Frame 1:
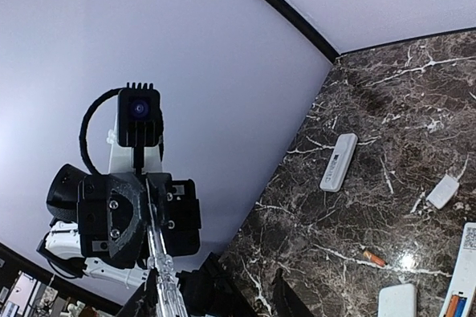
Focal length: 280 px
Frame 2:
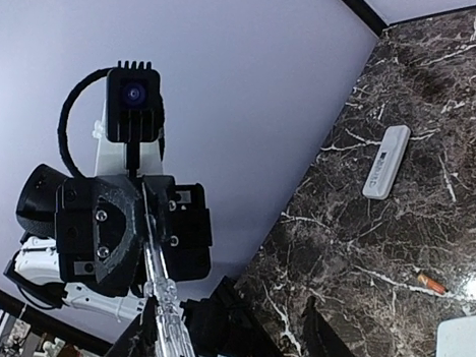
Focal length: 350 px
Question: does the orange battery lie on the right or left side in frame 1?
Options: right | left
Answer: right

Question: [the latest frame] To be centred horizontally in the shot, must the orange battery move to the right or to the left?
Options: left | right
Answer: left

